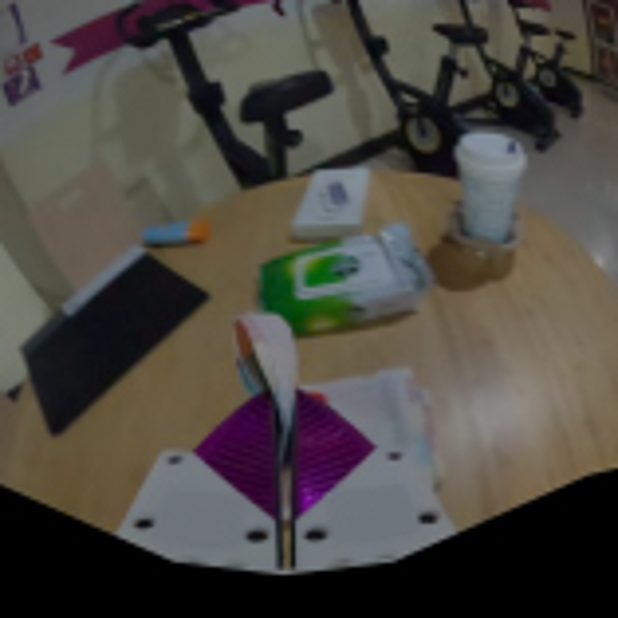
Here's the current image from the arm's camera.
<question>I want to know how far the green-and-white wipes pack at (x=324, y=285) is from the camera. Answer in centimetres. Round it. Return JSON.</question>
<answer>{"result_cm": 41}</answer>
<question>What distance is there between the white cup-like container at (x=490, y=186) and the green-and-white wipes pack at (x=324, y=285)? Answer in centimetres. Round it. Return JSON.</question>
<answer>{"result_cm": 23}</answer>
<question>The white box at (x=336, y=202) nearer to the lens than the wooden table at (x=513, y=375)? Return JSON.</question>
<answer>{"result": false}</answer>
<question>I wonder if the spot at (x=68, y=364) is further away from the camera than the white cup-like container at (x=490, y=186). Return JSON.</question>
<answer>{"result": true}</answer>
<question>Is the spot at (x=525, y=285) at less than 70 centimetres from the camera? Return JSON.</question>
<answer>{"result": true}</answer>
